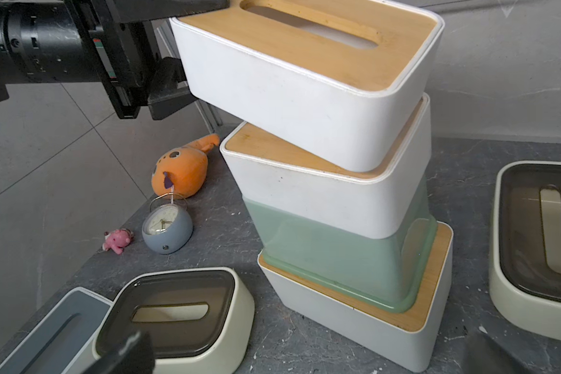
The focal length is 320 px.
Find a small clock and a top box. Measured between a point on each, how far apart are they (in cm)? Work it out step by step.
Small clock: at (168, 224), depth ≈ 58.6 cm
Top box: at (311, 59), depth ≈ 19.8 cm
Difference in the image plane ≈ 30.8 cm
Depth difference = 58.6 - 19.8 = 38.8 cm
Distance = sqrt(difference in the image plane^2 + depth difference^2) = sqrt(30.8^2 + 38.8^2) = 49.5 cm
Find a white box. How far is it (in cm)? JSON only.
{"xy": [359, 204], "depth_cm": 24.6}
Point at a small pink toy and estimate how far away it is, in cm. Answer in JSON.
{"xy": [120, 238], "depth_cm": 63.5}
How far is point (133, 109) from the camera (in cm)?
26.7
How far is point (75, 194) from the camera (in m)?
0.690
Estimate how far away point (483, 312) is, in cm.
38.3
